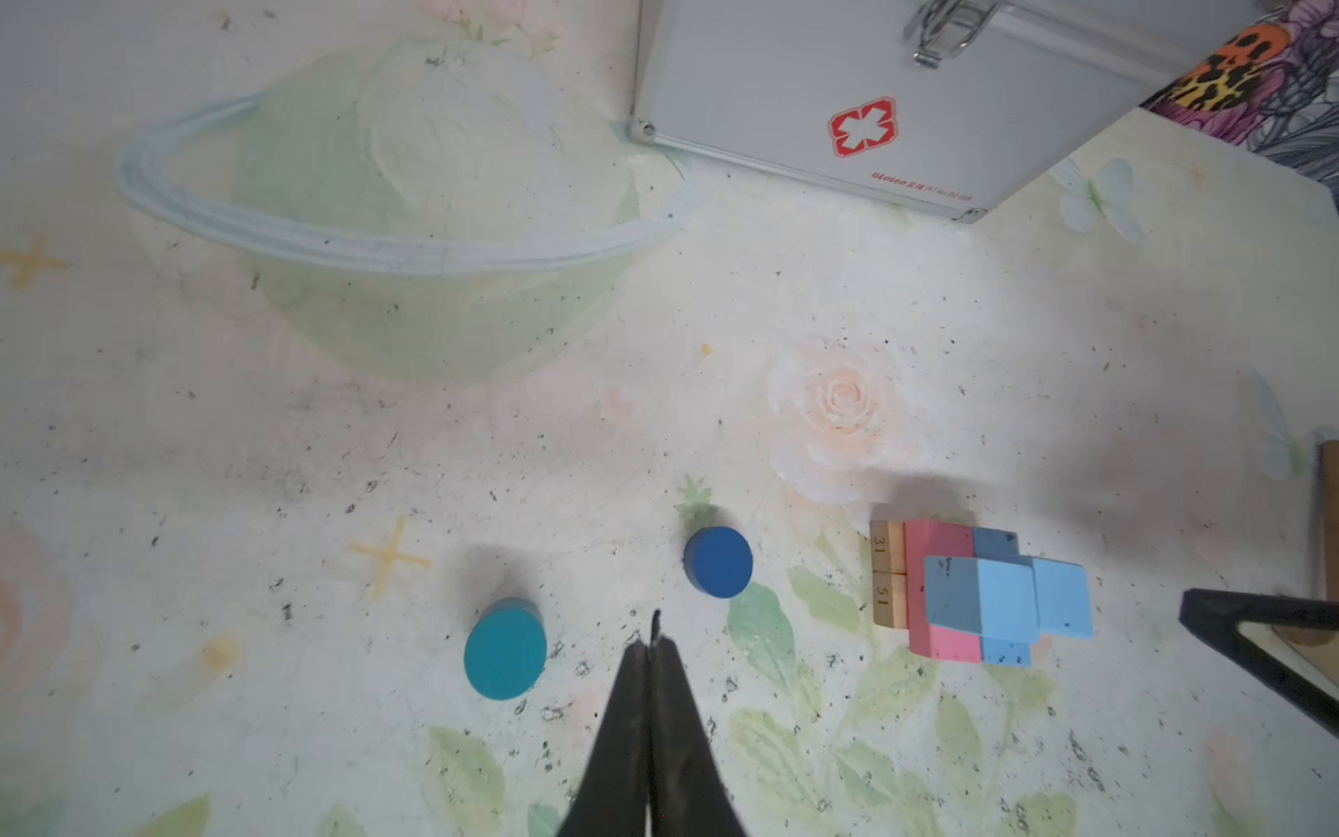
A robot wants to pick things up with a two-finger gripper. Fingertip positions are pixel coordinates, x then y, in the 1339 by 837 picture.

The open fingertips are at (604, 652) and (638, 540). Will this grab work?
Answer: No

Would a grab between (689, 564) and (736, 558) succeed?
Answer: No

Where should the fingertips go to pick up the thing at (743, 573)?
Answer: [[663, 557], [761, 562]]

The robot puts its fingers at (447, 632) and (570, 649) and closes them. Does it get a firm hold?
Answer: Yes

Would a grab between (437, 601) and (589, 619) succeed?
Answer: Yes

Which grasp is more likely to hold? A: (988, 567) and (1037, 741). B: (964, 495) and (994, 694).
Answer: B

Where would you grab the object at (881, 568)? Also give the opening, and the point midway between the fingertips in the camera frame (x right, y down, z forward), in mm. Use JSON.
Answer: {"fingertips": [[955, 500], [981, 679]], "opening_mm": 77, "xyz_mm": [155, 84, 230]}

